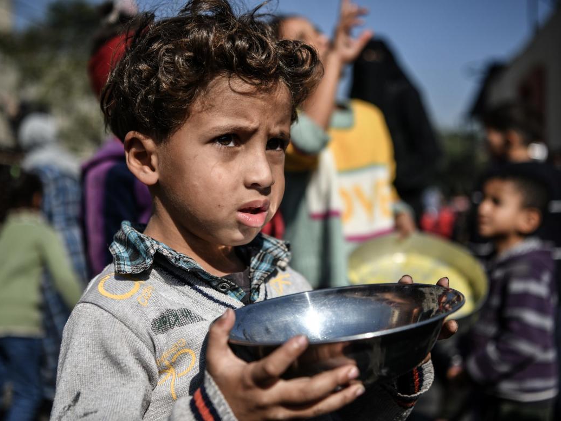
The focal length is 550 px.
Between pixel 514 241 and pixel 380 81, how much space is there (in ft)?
4.88

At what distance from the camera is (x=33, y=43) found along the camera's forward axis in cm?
1458

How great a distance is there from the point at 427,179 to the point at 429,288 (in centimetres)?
286

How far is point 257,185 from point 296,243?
1.26 meters

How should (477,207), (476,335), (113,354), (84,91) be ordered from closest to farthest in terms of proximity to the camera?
(113,354)
(476,335)
(477,207)
(84,91)

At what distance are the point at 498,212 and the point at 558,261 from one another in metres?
0.85

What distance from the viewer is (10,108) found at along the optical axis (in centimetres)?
688

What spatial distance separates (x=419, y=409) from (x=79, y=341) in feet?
14.0

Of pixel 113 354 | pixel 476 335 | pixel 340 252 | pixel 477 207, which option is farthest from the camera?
pixel 477 207

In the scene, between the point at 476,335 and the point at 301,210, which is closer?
the point at 301,210

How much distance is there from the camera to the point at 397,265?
8.73 feet

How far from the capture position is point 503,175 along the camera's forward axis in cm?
335

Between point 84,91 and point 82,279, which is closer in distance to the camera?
point 82,279

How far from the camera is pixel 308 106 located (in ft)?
7.32

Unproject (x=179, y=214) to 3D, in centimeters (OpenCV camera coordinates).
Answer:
(-23, 1, 124)

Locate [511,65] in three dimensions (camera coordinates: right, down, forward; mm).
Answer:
(7974, -4993, 19074)

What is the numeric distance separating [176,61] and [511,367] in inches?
90.9

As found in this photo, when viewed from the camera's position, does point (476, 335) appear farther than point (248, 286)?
Yes

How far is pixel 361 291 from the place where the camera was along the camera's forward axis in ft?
3.94

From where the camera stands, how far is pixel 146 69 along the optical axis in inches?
48.0

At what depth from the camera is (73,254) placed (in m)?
3.42

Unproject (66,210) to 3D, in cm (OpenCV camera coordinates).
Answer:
(-135, 0, 340)

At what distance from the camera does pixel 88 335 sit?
105cm
